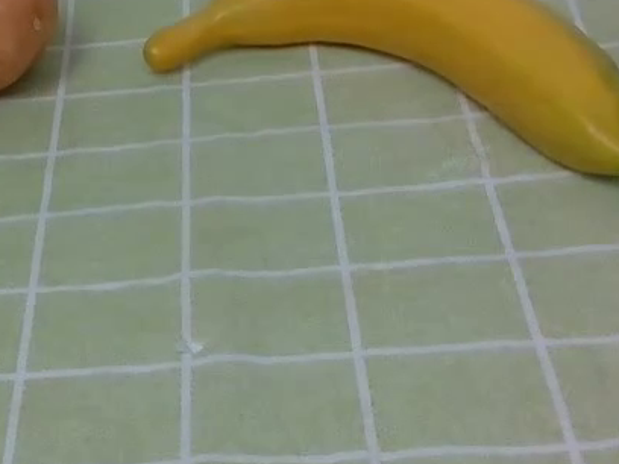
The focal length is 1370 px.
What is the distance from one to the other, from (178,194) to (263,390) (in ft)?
0.317

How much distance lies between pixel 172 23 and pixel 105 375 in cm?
20.6

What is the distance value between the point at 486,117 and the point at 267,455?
170mm

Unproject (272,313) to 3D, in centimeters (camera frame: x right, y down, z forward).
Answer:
(-1.0, 2.3, 38.5)

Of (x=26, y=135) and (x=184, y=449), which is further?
(x=26, y=135)

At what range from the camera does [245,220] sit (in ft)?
1.386

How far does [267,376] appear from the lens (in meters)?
0.364

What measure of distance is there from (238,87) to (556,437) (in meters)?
0.195

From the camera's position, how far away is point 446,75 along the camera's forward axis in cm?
47.3

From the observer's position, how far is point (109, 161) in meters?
0.452

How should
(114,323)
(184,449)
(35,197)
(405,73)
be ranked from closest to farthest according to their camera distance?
(184,449), (114,323), (35,197), (405,73)

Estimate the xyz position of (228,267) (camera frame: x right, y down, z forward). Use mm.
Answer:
(-24, 10, 403)

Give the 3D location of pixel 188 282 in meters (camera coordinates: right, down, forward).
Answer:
(-0.035, 0.015, 0.397)

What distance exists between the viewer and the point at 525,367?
365mm

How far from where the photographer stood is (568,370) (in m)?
0.365

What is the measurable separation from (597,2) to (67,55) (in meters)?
0.195

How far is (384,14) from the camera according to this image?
0.480m

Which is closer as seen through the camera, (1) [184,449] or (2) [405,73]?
(1) [184,449]

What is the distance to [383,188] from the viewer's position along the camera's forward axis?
43.4 cm

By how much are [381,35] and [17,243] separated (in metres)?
0.152

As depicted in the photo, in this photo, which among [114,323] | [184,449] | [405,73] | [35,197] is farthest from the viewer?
[405,73]

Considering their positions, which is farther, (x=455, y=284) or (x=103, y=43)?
(x=103, y=43)

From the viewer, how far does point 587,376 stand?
363 millimetres
